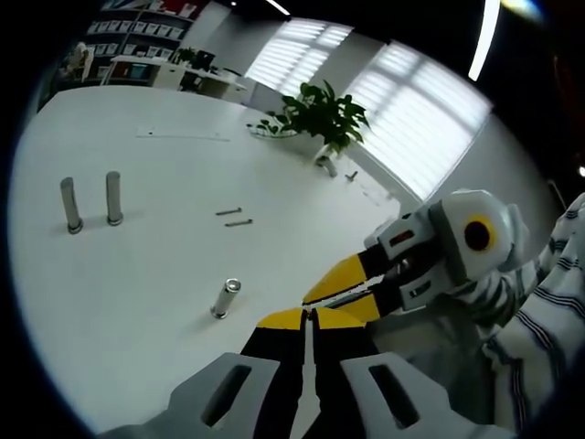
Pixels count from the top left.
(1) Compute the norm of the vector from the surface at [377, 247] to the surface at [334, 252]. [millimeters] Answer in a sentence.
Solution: distance from the surface at [377, 247] to the surface at [334, 252] is roughly 269 millimeters
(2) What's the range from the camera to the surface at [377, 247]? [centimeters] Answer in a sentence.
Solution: Looking through the camera, the surface at [377, 247] is about 13.4 centimeters away.
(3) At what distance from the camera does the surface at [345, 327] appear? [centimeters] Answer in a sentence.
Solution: Measured from the camera, the surface at [345, 327] is 8.1 centimeters away.
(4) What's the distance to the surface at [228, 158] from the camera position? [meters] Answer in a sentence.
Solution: Along the camera's viewing axis, the surface at [228, 158] is 0.430 meters out.
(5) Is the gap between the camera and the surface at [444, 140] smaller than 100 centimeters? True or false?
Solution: False
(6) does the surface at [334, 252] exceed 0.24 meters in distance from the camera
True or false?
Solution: True
